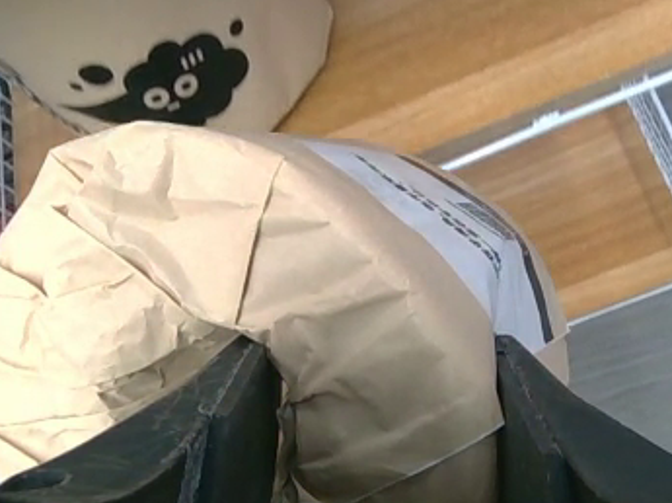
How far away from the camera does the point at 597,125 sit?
50.9 centimetres

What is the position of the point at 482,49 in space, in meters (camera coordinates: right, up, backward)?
(0.054, 0.074, -0.276)

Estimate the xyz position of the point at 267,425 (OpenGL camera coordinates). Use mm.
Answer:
(-11, -29, -128)

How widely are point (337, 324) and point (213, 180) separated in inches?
1.28

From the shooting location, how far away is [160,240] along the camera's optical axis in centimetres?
13.1

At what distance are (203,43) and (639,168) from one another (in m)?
0.34

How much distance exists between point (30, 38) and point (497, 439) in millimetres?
179

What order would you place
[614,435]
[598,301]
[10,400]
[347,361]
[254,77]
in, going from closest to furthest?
[614,435] < [347,361] < [10,400] < [254,77] < [598,301]

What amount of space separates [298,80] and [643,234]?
287mm

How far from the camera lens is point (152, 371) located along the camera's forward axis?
0.438ft

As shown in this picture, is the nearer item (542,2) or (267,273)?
(267,273)

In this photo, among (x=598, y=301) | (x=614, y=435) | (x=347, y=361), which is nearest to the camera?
(x=614, y=435)

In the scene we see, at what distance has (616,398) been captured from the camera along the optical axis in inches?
17.86

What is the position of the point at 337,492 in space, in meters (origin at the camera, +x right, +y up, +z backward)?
(0.000, -0.040, -0.126)

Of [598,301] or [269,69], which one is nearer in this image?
[269,69]

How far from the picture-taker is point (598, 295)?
471 millimetres

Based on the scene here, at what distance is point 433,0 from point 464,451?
0.702 ft

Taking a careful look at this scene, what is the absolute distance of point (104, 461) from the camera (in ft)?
0.28

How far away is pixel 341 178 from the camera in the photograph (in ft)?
0.44

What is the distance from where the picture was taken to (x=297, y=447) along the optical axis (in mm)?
127

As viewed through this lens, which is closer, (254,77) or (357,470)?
(357,470)

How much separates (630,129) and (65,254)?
1.458 ft

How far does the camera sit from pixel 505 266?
0.14m
